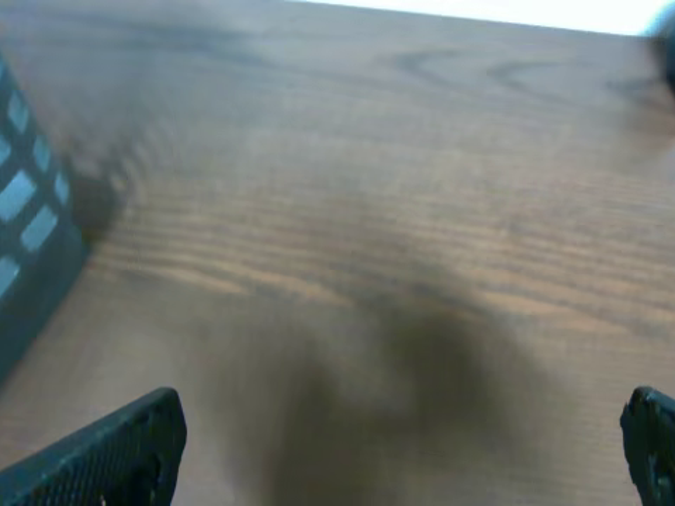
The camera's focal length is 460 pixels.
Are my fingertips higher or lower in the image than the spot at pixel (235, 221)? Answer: In the image, the fingertips appear lower than the spot at pixel (235, 221).
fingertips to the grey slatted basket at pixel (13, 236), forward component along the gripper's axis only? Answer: 11.5 centimetres from the fingertips.
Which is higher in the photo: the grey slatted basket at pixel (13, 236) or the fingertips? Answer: The grey slatted basket at pixel (13, 236) is higher in the photo.
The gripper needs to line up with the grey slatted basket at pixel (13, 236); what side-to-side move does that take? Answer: I'd say 17.4 centimetres left.
